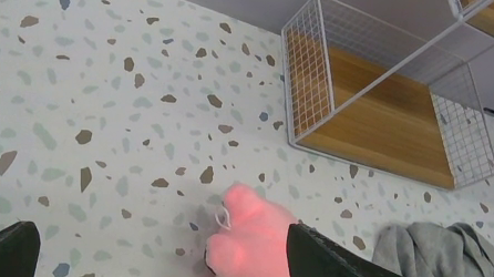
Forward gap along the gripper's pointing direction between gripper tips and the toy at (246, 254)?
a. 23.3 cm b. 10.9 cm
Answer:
b.
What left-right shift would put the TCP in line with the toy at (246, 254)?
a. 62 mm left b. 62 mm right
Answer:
b.
